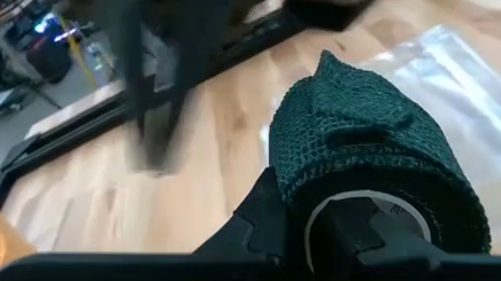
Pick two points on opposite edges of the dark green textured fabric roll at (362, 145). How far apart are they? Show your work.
Physical size ~ 5.6 cm
Edges: (270, 126), (460, 167)
Size in pixels = sqrt((460 - 270)**2 + (167 - 126)**2) = 194 px
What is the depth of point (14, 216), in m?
0.511
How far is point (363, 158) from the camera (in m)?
0.086
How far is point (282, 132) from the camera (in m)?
0.114
